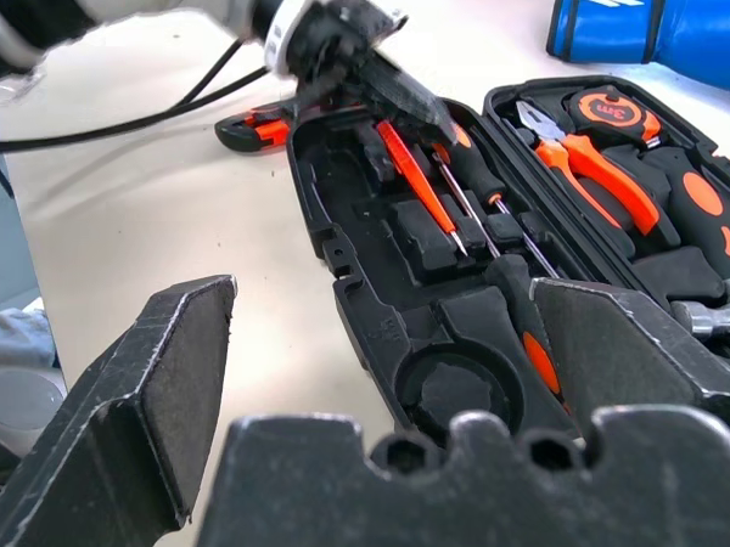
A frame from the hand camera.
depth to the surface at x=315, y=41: 10 inches.
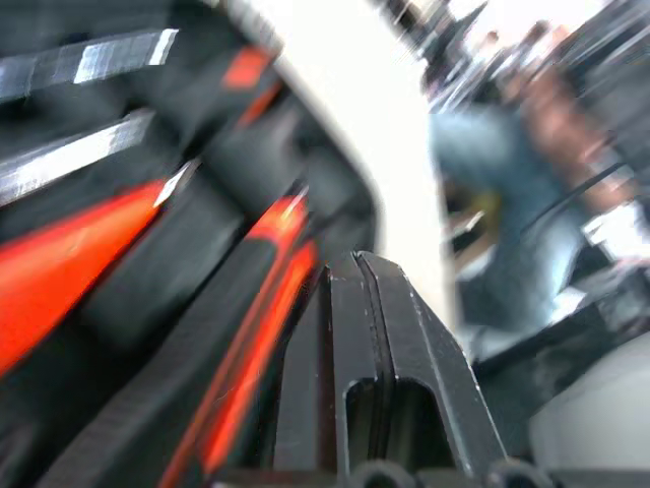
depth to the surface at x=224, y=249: 4 inches.
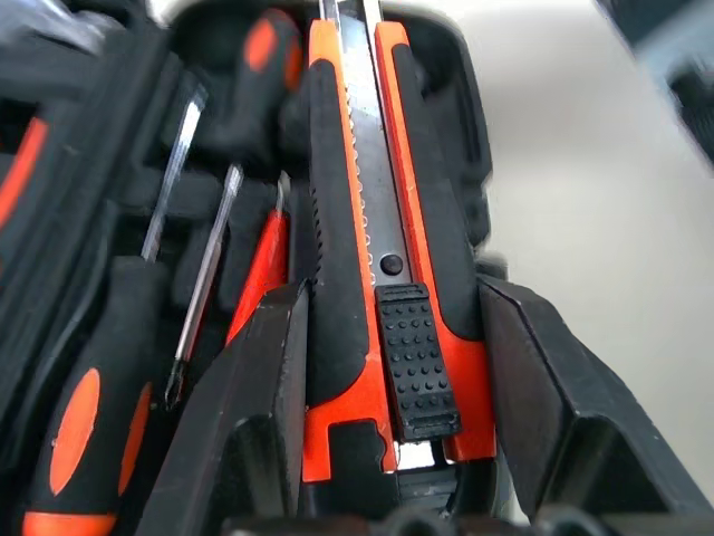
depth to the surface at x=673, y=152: 8 inches.
